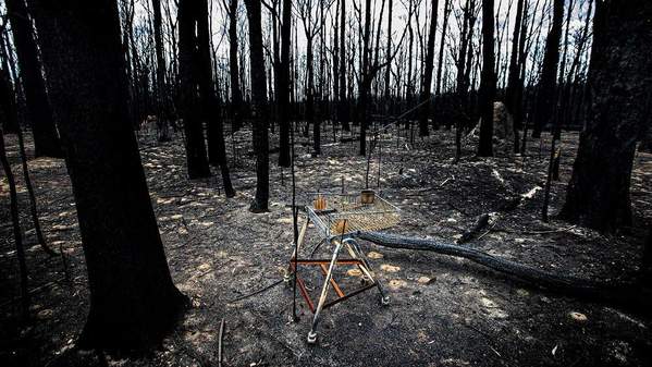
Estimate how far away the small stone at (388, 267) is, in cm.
339.0
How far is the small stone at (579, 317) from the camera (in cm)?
255.5
